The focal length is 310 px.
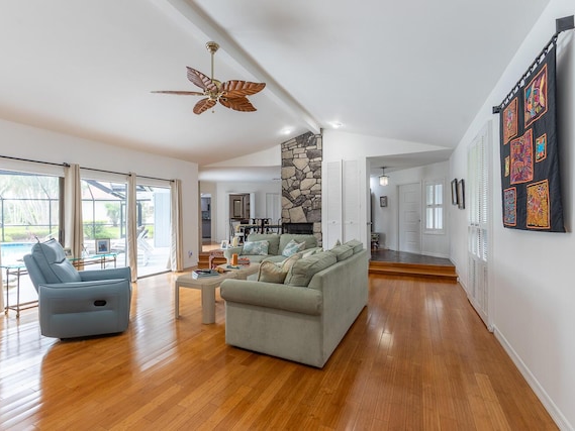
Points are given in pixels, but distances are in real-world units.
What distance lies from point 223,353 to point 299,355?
0.72 metres

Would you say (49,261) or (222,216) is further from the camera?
(222,216)

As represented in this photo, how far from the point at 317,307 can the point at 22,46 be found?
351 centimetres

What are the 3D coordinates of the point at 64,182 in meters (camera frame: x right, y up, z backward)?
(-3.54, 0.53, -4.70)

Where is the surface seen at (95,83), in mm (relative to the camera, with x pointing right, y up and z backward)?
(-2231, 1534, -3452)

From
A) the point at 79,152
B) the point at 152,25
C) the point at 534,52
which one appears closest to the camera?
the point at 534,52

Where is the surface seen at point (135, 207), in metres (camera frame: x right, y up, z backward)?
(-2.94, 0.16, -5.79)

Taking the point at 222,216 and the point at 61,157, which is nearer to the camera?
the point at 61,157

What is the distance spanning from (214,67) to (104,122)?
2011 millimetres

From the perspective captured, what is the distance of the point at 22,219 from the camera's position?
429 centimetres

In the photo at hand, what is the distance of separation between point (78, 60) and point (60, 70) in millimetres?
276

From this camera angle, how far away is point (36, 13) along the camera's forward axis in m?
2.38

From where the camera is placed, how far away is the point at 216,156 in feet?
24.0

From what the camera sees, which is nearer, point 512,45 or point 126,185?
point 512,45

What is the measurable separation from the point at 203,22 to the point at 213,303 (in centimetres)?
296

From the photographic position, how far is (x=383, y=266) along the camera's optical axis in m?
6.68

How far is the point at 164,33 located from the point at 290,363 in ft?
10.8

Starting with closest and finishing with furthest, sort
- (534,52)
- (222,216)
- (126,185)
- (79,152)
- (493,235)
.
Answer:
(534,52) → (493,235) → (79,152) → (126,185) → (222,216)

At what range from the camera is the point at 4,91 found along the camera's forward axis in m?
3.26

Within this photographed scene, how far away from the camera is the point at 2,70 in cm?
294

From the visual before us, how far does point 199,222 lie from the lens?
25.7 feet

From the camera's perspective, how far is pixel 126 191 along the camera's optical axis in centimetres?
571

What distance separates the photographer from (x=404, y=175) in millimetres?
8636
